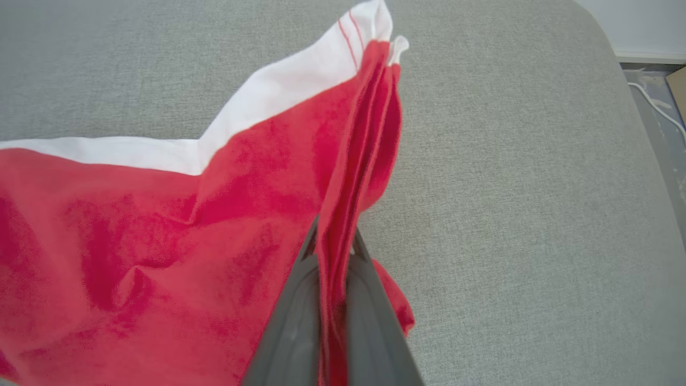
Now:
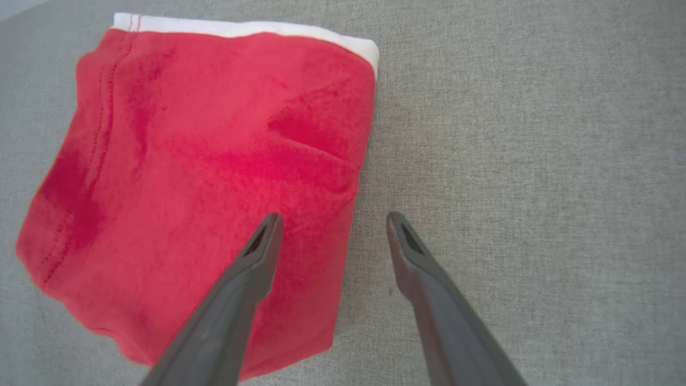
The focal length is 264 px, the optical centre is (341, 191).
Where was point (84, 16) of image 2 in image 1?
out of view
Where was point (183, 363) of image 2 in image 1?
on the gripper
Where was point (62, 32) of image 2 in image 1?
out of view
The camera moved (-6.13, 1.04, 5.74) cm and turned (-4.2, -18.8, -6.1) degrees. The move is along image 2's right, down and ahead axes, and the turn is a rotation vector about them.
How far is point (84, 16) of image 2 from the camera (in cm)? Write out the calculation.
Match in image 1: out of view, so can't triangulate
Depth by eye ≈ 23.2 cm
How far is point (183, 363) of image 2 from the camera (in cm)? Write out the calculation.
Match in image 1: it moves with the camera, so can't triangulate
Depth by eye ≈ 5.3 cm
